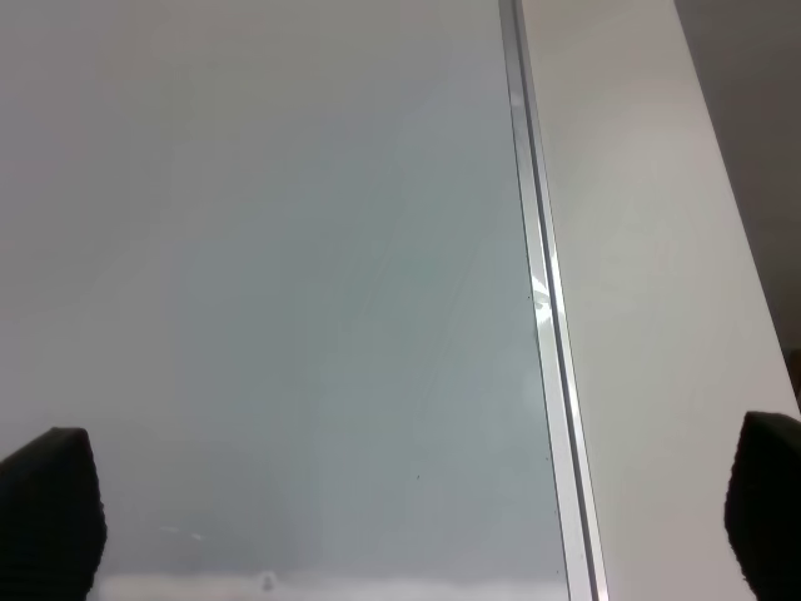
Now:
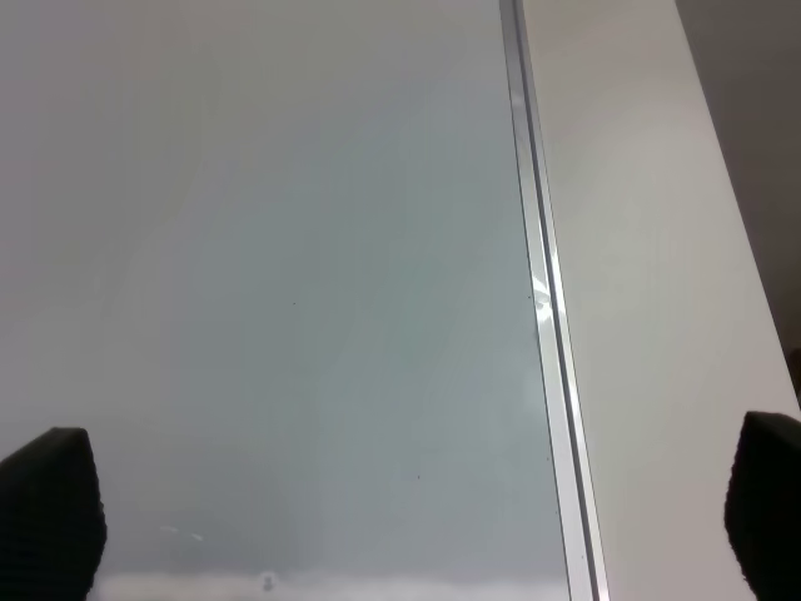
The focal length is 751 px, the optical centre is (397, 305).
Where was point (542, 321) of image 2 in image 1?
[541, 321]
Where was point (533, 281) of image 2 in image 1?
[533, 281]
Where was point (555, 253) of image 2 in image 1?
[554, 254]
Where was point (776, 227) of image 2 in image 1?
[776, 229]
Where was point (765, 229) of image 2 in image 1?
[765, 231]
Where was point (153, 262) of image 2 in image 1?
[153, 263]
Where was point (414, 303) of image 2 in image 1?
[414, 304]
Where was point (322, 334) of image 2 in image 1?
[321, 335]
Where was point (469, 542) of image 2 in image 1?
[469, 542]
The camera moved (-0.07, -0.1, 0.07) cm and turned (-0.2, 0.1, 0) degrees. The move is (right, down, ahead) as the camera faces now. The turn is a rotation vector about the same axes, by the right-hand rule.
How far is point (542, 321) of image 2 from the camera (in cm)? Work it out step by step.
Same point in image 1: (541, 321)
Lens distortion: small
Without the rotation = (541, 321) rotated by (0.2, -0.1, 0) degrees = (540, 318)
Disparity in y = 318 − 321 = -3 px, too small to triangulate
Estimated depth ≈ 42.6 cm
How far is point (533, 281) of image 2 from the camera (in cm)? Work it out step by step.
Same point in image 1: (533, 281)
Lens distortion: small
Without the rotation = (533, 281) rotated by (0.2, -0.1, 0) degrees = (532, 278)
Disparity in y = 278 − 281 = -3 px, too small to triangulate
Estimated depth ≈ 44.1 cm
